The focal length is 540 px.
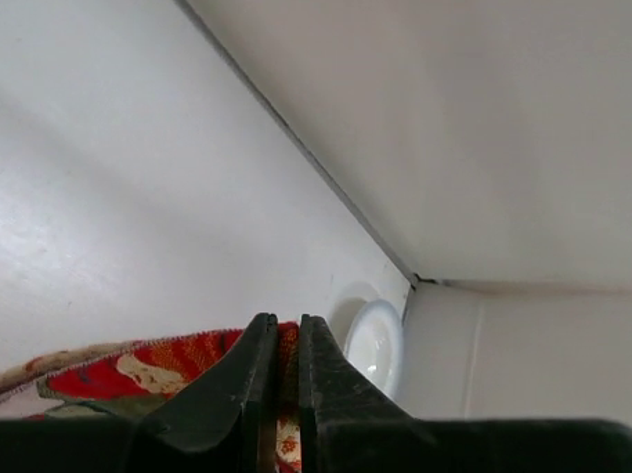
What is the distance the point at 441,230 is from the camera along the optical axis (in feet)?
2.96

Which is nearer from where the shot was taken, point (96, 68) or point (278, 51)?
point (96, 68)

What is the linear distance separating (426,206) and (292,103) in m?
0.27

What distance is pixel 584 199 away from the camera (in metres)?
0.72

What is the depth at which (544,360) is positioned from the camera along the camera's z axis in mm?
964

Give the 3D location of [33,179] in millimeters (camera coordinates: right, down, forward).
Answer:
(-241, -49, 462)

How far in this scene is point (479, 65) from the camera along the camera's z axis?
1.867ft

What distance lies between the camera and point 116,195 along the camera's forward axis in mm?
526

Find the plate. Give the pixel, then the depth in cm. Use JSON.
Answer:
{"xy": [374, 345], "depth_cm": 96.4}

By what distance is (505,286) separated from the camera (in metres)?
1.02

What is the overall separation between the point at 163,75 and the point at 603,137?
19.12 inches

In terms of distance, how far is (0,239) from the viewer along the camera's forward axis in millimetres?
439

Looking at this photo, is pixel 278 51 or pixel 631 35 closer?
pixel 631 35

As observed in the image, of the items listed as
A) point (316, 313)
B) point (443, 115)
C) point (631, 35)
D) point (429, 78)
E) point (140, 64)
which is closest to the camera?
point (631, 35)

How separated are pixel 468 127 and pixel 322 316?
1.149 ft

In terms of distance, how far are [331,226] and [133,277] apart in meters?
0.37

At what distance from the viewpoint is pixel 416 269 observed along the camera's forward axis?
41.92 inches

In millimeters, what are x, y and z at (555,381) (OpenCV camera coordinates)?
(421, 254, 936)
